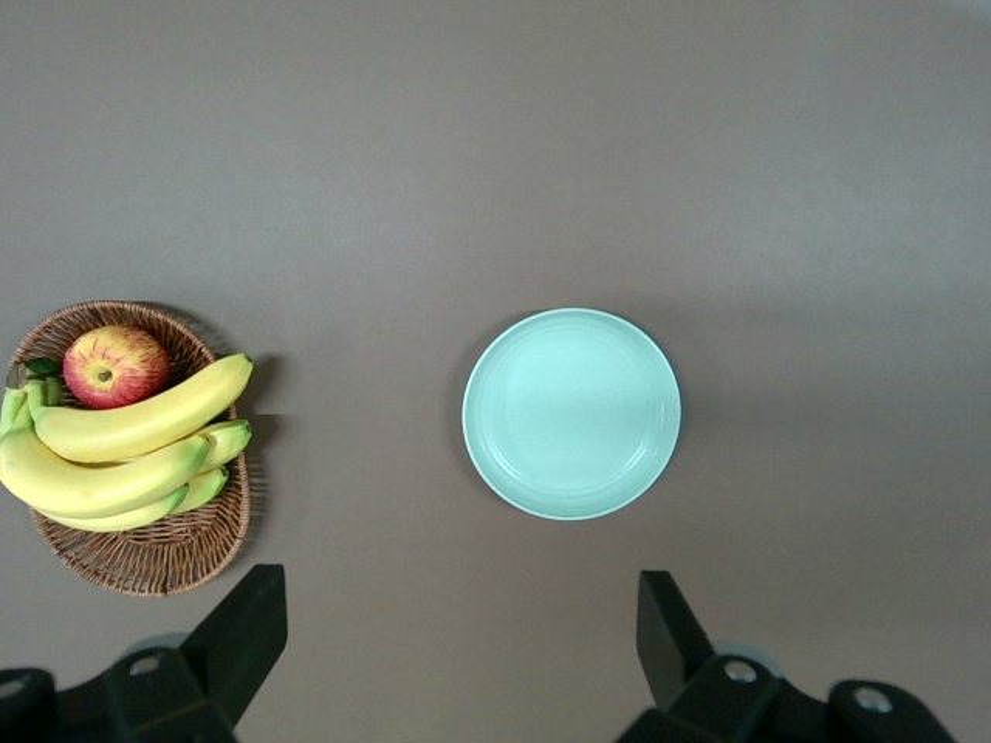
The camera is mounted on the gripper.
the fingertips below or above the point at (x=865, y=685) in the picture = Above.
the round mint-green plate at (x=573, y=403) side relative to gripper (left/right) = Right.
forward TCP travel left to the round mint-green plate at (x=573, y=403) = 40.1 centimetres.
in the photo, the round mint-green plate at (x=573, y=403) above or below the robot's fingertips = Above.
